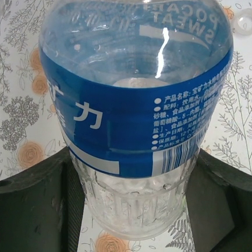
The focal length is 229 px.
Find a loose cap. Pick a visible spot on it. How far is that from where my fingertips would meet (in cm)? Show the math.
Where the fingertips would meet: pixel (134, 141), depth ~ 14.9 cm
Loose cap: pixel (246, 21), depth ~ 31.3 cm
Ahead = object depth - fingertip depth = 31.3 - 14.9 = 16.4 cm
Right of the fingertips ~ 15.6 cm
Down from the fingertips ~ -14.6 cm
Straight-line distance = sqrt(ahead**2 + right**2 + down**2) = sqrt(16.4**2 + 15.6**2 + (-14.6)**2) = 26.9 cm
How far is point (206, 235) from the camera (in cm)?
8.9
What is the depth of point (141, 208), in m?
0.102
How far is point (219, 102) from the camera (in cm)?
30.6
